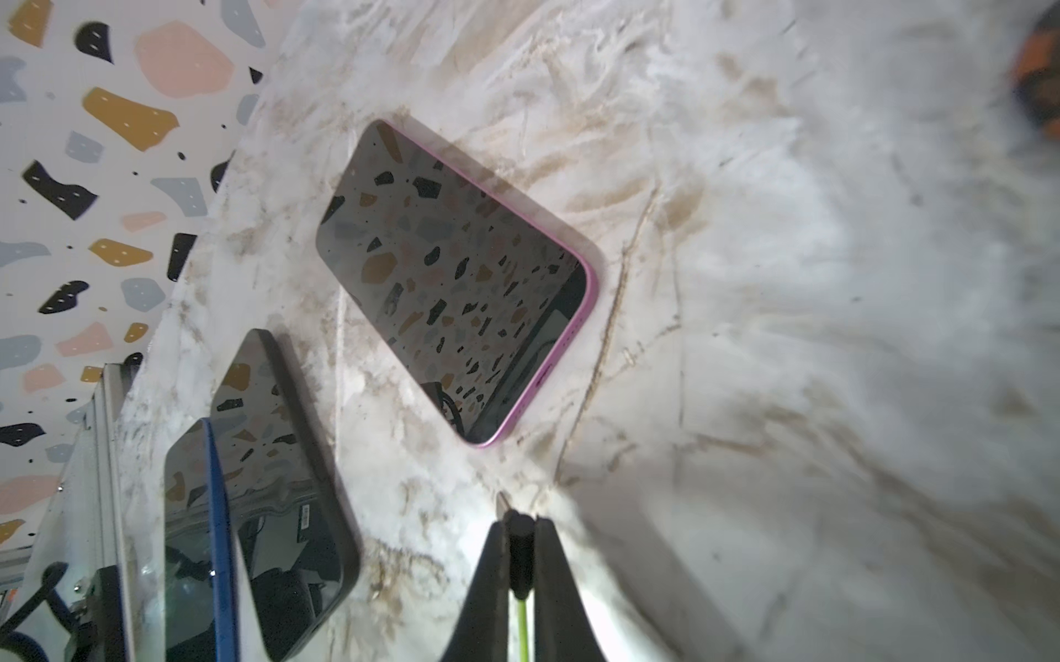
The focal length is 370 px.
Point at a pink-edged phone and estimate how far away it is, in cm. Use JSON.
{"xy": [476, 295], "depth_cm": 13.2}
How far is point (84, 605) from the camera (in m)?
0.288
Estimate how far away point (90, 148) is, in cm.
31.3
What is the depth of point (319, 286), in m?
0.203
